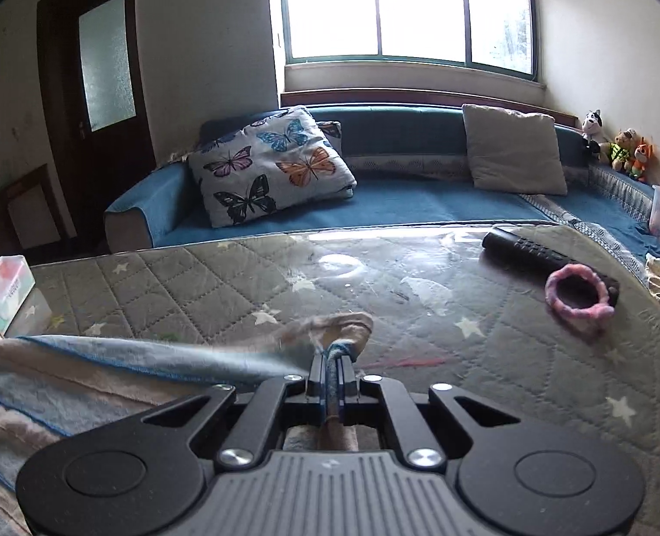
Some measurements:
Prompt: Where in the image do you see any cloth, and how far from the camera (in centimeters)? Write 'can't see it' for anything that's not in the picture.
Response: (113, 367), 20.3 cm

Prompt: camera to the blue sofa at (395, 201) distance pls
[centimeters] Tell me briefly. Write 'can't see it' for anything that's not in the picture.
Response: It's roughly 128.7 cm from the lens.

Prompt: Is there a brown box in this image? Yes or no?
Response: no

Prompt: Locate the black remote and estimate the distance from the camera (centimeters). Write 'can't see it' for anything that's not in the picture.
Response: (542, 254), 27.4 cm

